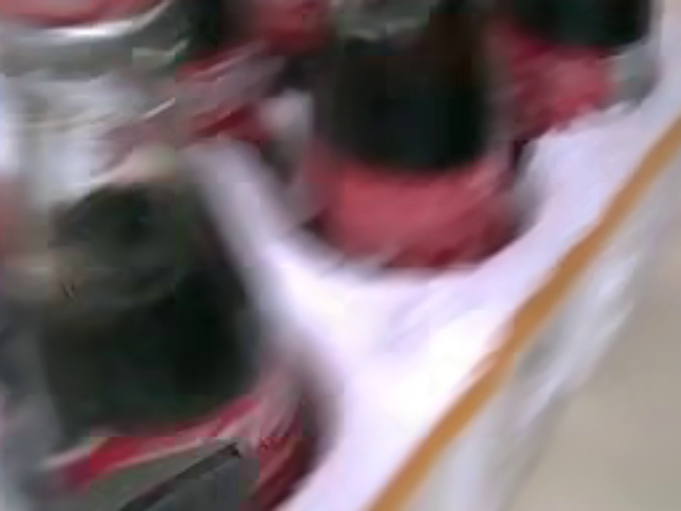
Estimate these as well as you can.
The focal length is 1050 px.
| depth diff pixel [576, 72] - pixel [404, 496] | 8 cm |
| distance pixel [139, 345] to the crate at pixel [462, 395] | 7 cm |
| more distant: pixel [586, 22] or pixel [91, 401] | Pixel [586, 22] |
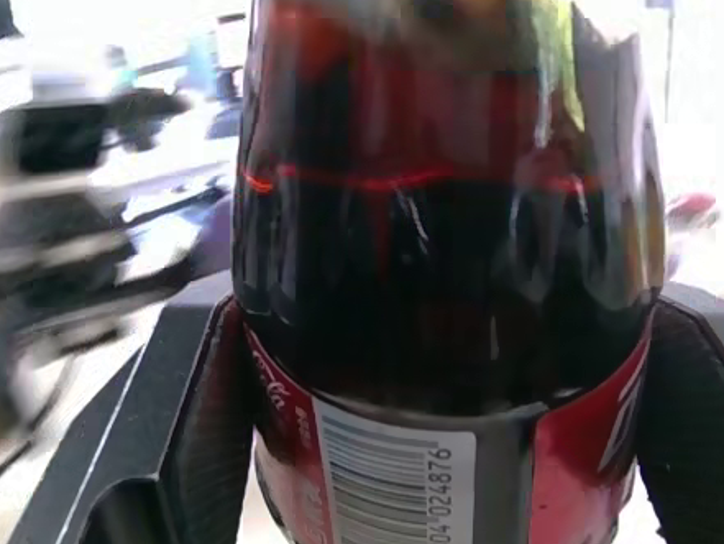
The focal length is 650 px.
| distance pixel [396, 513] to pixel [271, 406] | 2 cm |
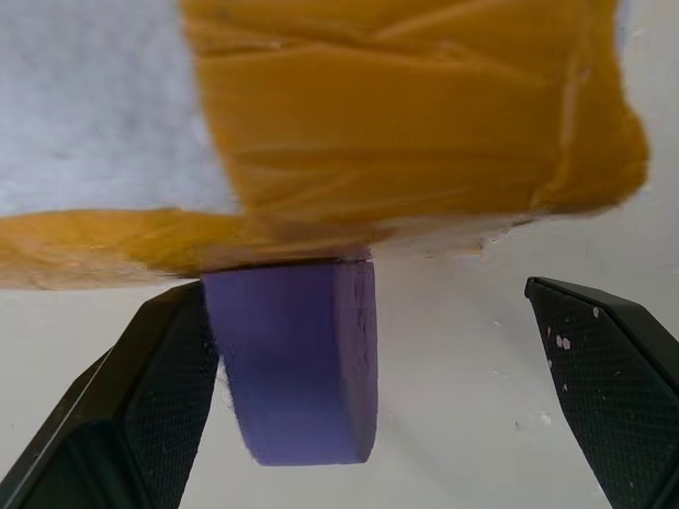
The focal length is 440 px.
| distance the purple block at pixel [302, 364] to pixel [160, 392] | 2 cm |
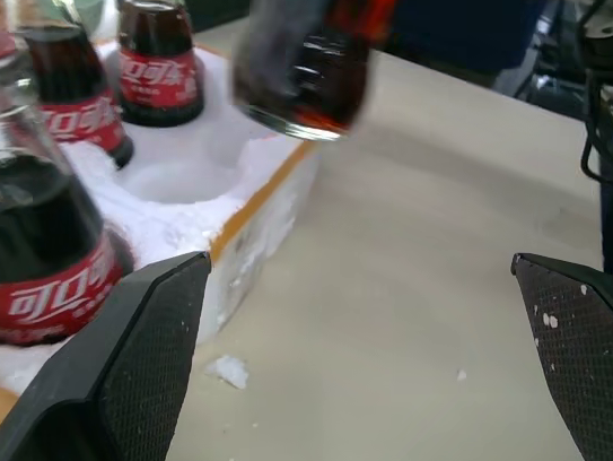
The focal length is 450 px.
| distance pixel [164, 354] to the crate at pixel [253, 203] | 16 cm |
